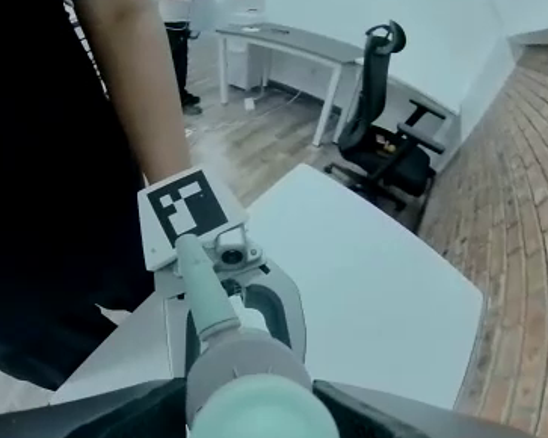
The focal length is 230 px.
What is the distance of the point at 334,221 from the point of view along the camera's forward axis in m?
0.52

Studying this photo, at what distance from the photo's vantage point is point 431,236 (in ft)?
3.79

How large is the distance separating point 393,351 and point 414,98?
156.2 centimetres

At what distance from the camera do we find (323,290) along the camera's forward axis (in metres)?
0.41

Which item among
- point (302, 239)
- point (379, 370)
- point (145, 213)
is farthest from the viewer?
point (302, 239)

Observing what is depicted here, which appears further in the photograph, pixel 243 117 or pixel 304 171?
pixel 243 117

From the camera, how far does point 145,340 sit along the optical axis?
0.30 metres

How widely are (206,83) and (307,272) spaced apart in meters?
2.99

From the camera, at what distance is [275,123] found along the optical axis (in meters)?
2.20

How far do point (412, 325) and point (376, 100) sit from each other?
3.992 ft

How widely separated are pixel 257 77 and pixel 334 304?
281.3 cm

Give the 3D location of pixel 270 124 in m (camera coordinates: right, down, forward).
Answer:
(-0.019, -0.898, 2.171)

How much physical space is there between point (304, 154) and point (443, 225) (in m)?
1.19

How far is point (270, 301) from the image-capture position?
200 millimetres

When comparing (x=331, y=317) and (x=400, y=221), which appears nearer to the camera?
(x=331, y=317)

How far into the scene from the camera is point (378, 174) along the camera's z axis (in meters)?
1.24

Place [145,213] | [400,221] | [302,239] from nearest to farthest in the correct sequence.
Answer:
[145,213], [302,239], [400,221]

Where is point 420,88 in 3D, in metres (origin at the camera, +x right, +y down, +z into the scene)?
(1.006, -0.940, 1.427)

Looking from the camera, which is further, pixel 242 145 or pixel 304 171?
pixel 242 145

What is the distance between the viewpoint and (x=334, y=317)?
1.244 feet

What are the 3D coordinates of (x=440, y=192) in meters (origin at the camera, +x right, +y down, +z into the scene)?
(1.206, -0.239, 1.528)

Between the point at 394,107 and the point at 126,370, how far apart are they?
2.43m

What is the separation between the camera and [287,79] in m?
2.54
